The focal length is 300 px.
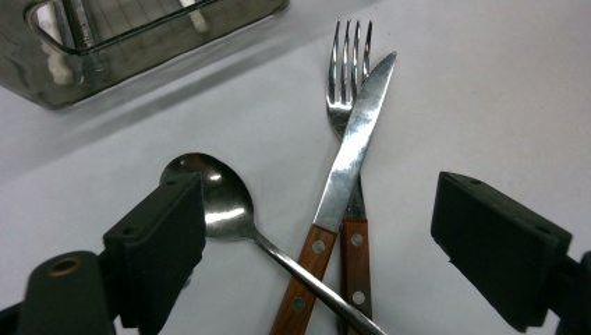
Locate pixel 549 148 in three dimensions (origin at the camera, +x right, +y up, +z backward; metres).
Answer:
(0.148, 0.011, -0.175)

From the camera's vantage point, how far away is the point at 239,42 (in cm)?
17.4

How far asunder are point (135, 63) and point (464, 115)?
0.603 feet

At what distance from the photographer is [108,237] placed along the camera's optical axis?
0.206 feet

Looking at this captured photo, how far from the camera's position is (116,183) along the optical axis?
0.504 feet

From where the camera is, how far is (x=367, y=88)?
0.563 feet

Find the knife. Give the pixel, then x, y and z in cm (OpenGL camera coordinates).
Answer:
[349, 168], at (2.8, 0.0, -16.0)

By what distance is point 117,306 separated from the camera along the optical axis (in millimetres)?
63

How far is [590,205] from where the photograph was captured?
0.554 ft

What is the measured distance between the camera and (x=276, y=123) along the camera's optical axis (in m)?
0.166

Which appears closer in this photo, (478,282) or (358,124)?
(478,282)

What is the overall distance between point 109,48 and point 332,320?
16.6cm

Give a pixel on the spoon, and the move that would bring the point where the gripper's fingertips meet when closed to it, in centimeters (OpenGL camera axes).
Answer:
[212,203], offset (-5.0, -1.0, -3.6)

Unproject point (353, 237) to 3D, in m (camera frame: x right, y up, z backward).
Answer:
(0.028, -0.034, -0.148)

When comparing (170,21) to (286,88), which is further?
(286,88)

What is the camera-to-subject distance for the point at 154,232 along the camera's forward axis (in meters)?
0.067

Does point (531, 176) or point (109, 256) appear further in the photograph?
point (531, 176)

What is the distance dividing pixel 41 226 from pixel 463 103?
0.234 m

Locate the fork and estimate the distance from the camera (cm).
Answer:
[346, 77], 17.3 cm
